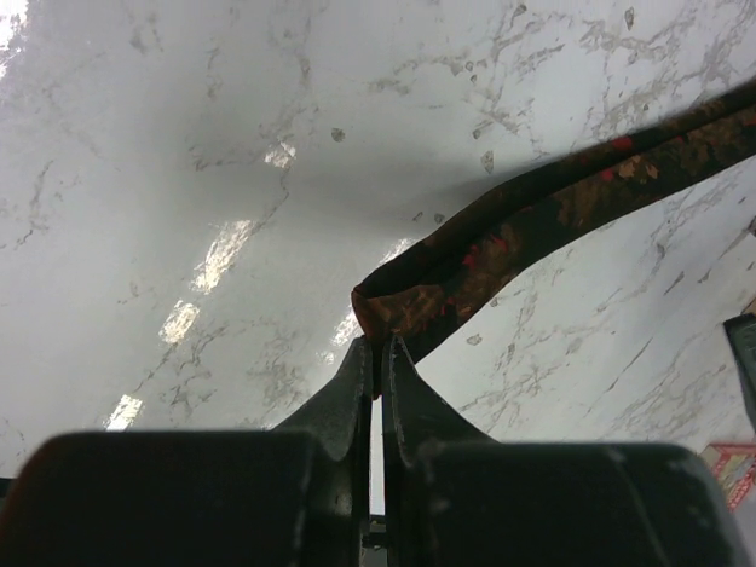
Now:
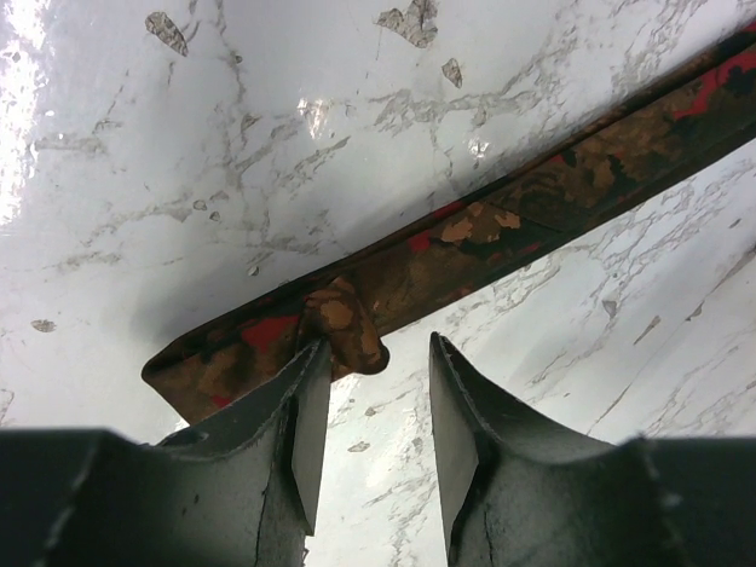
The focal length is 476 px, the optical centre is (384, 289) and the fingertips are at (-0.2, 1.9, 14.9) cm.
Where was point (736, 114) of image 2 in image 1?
out of view
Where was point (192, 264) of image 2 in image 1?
[446, 114]
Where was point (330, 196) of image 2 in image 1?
[539, 88]
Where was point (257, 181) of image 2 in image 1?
[506, 59]
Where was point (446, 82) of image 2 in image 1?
[624, 24]
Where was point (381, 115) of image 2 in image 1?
[585, 35]
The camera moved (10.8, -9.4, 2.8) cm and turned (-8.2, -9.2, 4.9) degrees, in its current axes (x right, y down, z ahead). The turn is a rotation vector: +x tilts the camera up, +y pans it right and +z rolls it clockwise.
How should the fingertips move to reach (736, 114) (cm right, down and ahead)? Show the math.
In image 1: out of view, so can't triangulate
Depth ≈ 17.6 cm
Right of the camera ≈ 13.2 cm
Down from the camera ≈ -6.6 cm
Offset = (right, down, depth) − fingertips = (13.2, -6.6, 17.6) − (-0.2, 1.9, 14.9) = (13.4, -8.5, 2.7) cm
If I closed now, would that point be between the fingertips? no
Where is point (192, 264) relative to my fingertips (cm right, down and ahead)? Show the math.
In image 1: (446, 114)
Lens distortion: small
Corrected for the turn = (446, 114) rotated by (8.2, 9.2, -4.9) degrees = (513, 15)
Shift in x = 513 − 192 = 321 px
Pixels from centre = 513 − 384 = 129 px
Depth = (focal length × move right − pixels from centre × move ahead) / shift = (476 × 10.8 − 129 × 2.8) / 321 = (5140.8 − 361.2) / 321 = 4779.6 / 321 = 14.9 cm
Right of the camera = (x − centre x) × depth / focal length = (192 − 384) × 14.9 / 476 = -6.0 cm
Down from the camera = (y − centre y) × depth / focal length = (264 − 289) × 14.9 / 476 = -0.8 cm
Offset = (right, down, depth) − fingertips = (-6.0, -0.8, 14.9) − (-0.2, 1.9, 14.9) = (-5.8, -2.7, 0.0) cm
If I closed now, would that point be between the fingertips? no
